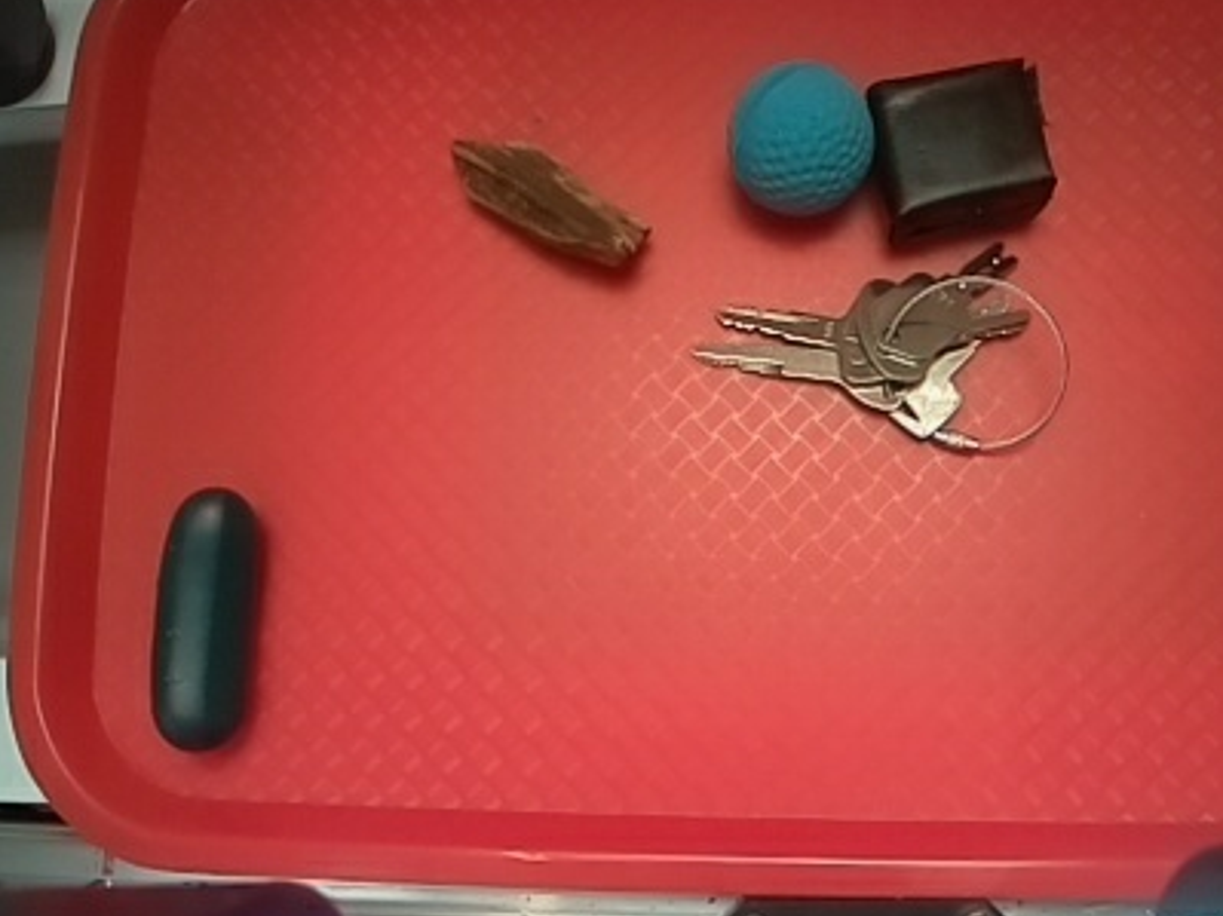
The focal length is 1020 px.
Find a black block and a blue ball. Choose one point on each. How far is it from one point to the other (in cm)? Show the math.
Black block: pixel (963, 151), depth ≈ 27.9 cm
Blue ball: pixel (804, 145), depth ≈ 26.9 cm
Gap across the image ≈ 4.6 cm
Depth gap = 27.9 - 26.9 = 1.0 cm
Total distance = sqrt(gap across the image^2 + depth gap^2) = sqrt(4.6^2 + 1.0^2) = 4.7 cm
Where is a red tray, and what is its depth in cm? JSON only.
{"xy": [715, 721], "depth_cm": 28.4}
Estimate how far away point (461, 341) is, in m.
0.29
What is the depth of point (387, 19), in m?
0.30
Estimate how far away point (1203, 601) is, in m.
0.29
